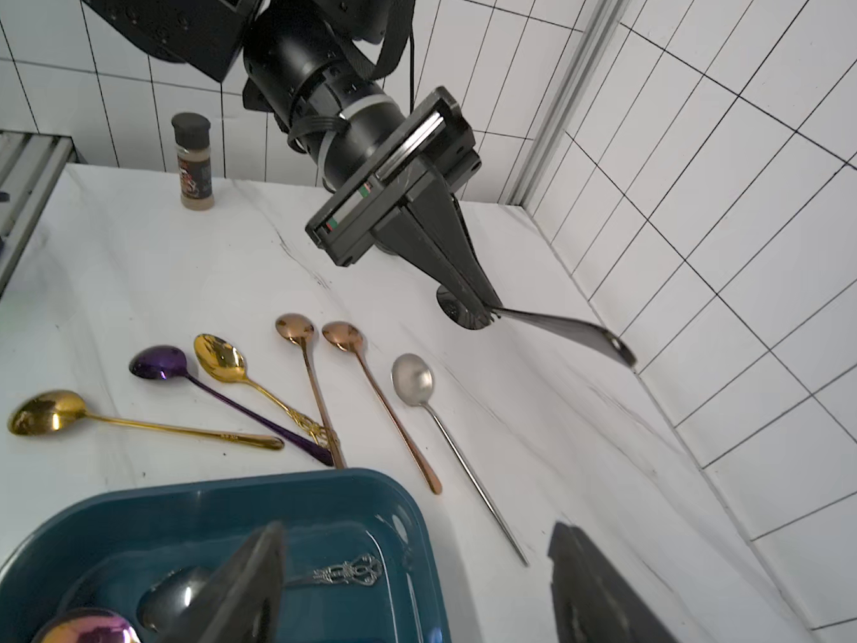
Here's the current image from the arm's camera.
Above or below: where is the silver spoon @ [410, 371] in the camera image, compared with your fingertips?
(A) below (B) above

B

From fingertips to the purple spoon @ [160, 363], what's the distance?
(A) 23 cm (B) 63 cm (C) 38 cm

C

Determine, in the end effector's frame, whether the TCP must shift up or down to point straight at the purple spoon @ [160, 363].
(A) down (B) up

A

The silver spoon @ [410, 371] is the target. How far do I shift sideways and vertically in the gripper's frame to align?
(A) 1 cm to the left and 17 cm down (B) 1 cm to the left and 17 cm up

A

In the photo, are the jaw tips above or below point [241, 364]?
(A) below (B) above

A

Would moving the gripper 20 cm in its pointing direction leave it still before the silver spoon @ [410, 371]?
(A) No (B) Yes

B

